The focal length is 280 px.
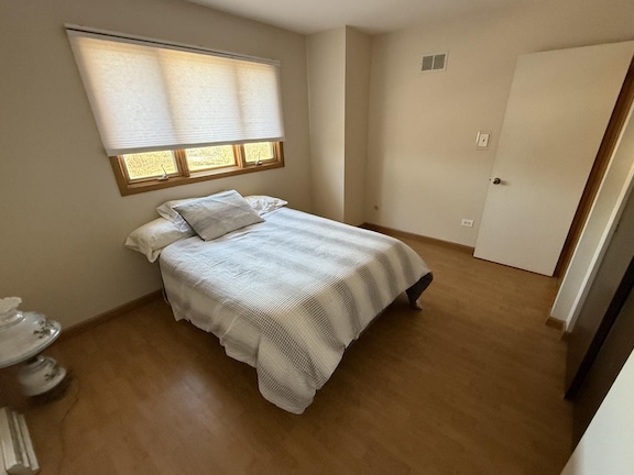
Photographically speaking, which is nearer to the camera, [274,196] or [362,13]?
[362,13]

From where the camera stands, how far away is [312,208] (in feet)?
12.4

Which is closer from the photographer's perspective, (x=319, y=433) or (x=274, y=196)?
(x=319, y=433)

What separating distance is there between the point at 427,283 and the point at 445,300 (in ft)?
1.07

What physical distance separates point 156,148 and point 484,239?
125 inches

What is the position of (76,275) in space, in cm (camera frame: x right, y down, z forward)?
(-172, 28, 204)

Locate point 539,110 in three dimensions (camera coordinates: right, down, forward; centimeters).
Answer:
(187, -106, 227)

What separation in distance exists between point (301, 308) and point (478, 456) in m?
1.05

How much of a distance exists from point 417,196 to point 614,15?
1980 millimetres

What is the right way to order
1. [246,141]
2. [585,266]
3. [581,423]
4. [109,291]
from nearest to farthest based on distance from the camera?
[581,423], [585,266], [109,291], [246,141]

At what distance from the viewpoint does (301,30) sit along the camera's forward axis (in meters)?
2.90

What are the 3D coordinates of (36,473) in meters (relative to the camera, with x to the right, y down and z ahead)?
(-1.23, 1.05, 1.24)

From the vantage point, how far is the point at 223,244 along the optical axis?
2.09 meters

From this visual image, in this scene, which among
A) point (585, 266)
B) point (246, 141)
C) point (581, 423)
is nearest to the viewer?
point (581, 423)

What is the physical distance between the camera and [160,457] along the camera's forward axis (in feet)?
4.19

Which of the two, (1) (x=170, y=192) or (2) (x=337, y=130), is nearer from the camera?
(1) (x=170, y=192)

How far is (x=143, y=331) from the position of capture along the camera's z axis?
6.86ft

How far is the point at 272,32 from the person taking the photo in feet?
9.14

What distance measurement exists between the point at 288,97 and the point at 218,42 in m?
0.87

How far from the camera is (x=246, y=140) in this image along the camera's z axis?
9.17 ft

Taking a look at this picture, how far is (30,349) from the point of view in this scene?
1408 millimetres

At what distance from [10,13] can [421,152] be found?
10.7 ft

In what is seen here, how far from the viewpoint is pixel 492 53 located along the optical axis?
8.05 feet
